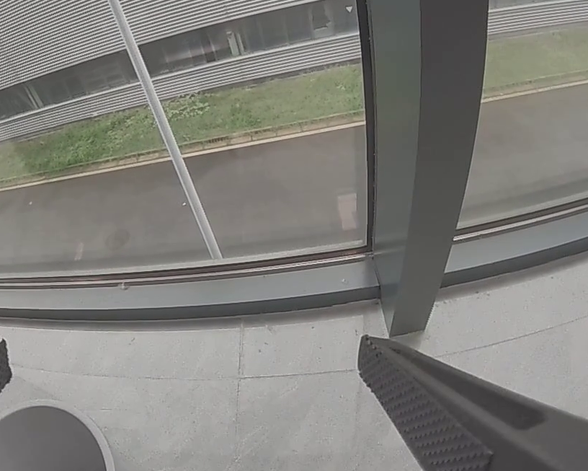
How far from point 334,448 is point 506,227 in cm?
49.3

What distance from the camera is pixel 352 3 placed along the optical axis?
0.406 metres

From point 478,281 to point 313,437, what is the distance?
39.6 cm

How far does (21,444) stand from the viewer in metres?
0.409

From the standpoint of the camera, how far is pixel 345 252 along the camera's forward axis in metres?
0.730

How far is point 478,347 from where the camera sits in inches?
25.11

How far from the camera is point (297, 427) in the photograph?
0.593 meters

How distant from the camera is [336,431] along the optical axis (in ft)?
1.915

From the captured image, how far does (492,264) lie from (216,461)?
568mm

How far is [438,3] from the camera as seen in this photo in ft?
0.863

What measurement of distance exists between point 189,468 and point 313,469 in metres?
0.191

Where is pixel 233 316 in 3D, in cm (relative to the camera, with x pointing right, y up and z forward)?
(-11.2, -15.6, 72.1)

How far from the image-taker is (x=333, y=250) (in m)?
0.733

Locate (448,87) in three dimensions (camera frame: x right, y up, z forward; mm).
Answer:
(146, 125, 325)

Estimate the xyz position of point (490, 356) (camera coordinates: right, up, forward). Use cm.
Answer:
(33.2, -20.5, 62.5)

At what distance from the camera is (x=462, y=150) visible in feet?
1.257
